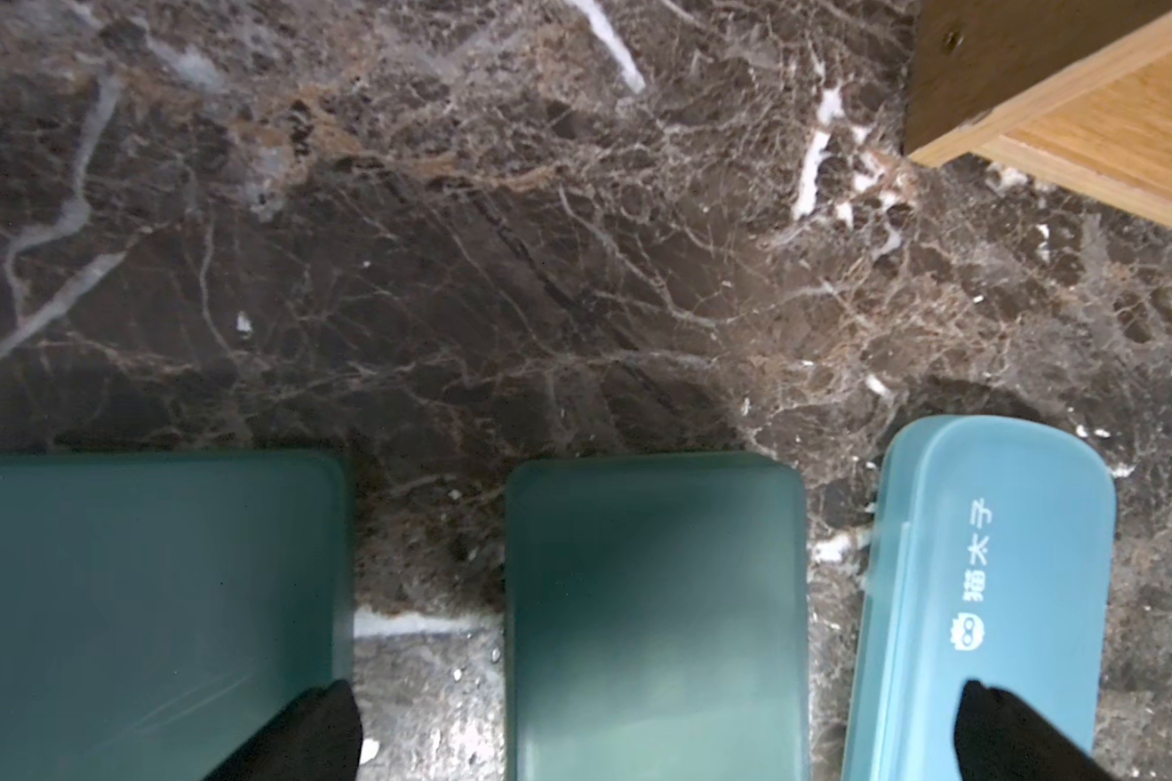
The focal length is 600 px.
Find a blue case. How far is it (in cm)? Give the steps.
Location: (994, 529)
Opposite edges: (857, 665), (1096, 696)
Size in the image = √((1096 - 857)² + (696 - 665)²) = 241 px
True size ≈ 7.1 cm
Distance from the camera = focal length · true size / size in the image = 600 · 7.1 / 241 = 17.7 cm
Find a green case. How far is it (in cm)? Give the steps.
Location: (657, 551)
Opposite edges: (507, 689), (807, 689)
Size in the image = 807 - 507 = 300 px
True size ≈ 6.7 cm
Distance from the camera = focal length · true size / size in the image = 600 · 6.7 / 300 = 13.4 cm
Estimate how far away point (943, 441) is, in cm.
16.5
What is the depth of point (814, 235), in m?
0.173
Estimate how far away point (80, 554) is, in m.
0.100
